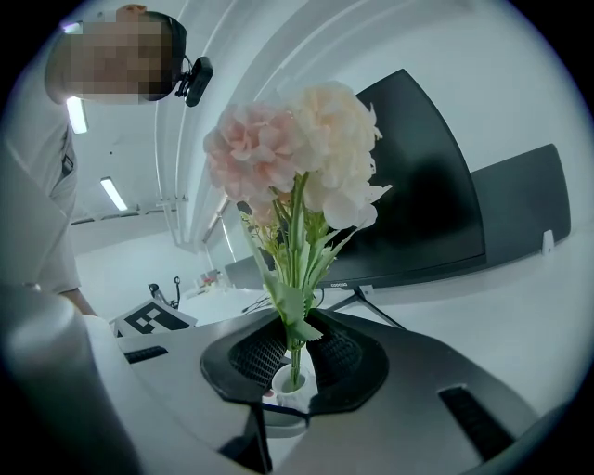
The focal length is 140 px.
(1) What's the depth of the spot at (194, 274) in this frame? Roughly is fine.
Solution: 2.69m
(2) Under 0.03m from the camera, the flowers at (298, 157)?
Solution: nope
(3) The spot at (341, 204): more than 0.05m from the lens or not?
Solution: yep
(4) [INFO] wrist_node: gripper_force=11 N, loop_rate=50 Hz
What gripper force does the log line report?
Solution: 11 N
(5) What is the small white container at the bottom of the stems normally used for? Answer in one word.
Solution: Holding
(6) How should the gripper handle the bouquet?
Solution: Hold it gently by the stems or the container so the petals aren't crushed.
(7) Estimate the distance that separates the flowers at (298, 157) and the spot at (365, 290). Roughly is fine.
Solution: 0.44m
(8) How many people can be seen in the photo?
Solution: One person
